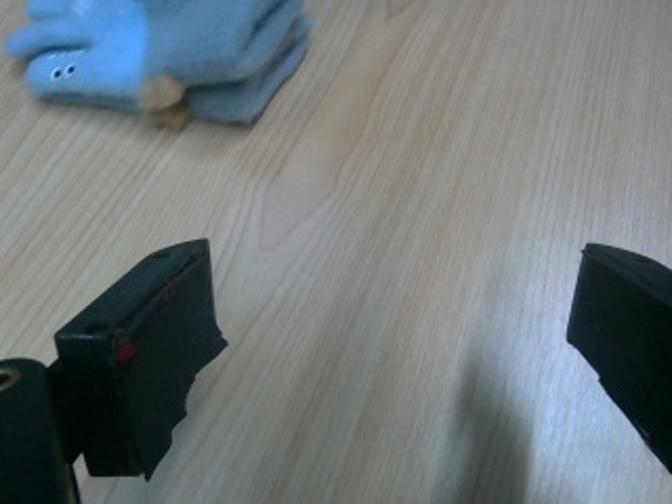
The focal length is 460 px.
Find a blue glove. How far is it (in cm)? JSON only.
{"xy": [169, 53], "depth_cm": 16.1}
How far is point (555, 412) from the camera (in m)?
0.120
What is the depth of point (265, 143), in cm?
17.2
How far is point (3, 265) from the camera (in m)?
0.152
